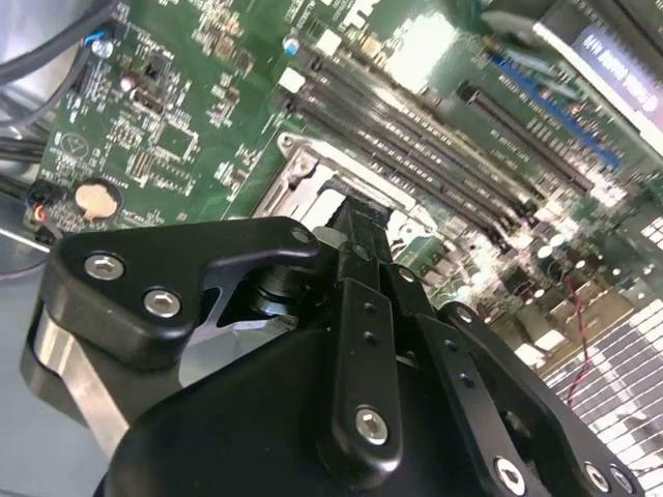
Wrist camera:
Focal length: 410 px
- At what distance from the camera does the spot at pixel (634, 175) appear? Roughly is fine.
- roughly 201 mm
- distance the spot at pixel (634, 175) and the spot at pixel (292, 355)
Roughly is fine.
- roughly 207 mm
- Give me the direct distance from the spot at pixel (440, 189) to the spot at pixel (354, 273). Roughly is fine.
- roughly 125 mm
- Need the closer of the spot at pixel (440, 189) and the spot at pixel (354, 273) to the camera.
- the spot at pixel (354, 273)
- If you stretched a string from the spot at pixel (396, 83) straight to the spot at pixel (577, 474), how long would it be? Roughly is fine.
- roughly 165 mm
